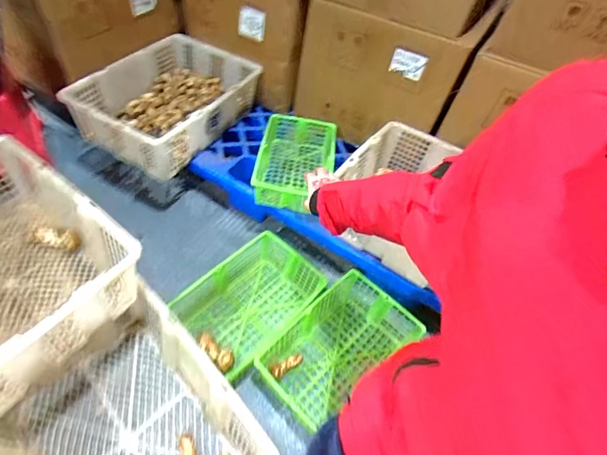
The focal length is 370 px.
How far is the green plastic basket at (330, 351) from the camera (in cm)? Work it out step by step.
Endpoints: (278, 397), (392, 297)
Real span ≈ 33.9 cm
Span in the image = √((392 − 278)² + (397 − 297)²) = 152 px
Depth = focal length × real span ÷ span in the image = 370 × 33.9 ÷ 152 = 82.5 cm
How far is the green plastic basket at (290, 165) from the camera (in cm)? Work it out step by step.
Endpoints: (304, 117), (287, 209)
Real span ≈ 25.6 cm
Span in the image = √((304 − 287)² + (209 − 117)²) = 94 px
Depth = focal length × real span ÷ span in the image = 370 × 25.6 ÷ 94 = 100.8 cm
